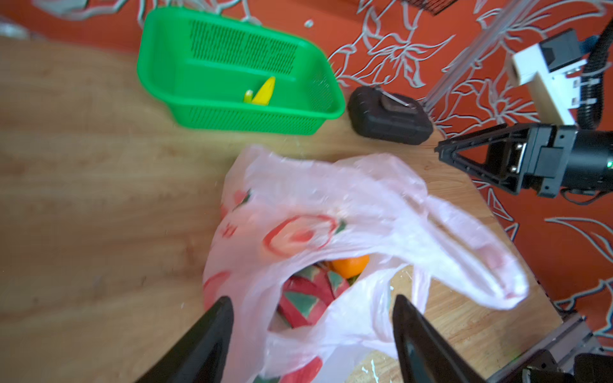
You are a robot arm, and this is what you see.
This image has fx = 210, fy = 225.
What depth would a depth sensor at the camera report for the spot at <436, 368>? Answer in inches. Leave out the unit.
Answer:
2.5
What depth would a depth sensor at the camera report for the spot at <207, 91>? Answer in inches. Leave out the unit.
Answer:
18.9
What depth would a depth sensor at the camera report for the spot at <81, 91>? Answer in inches. Leave out the unit.
Answer:
15.1
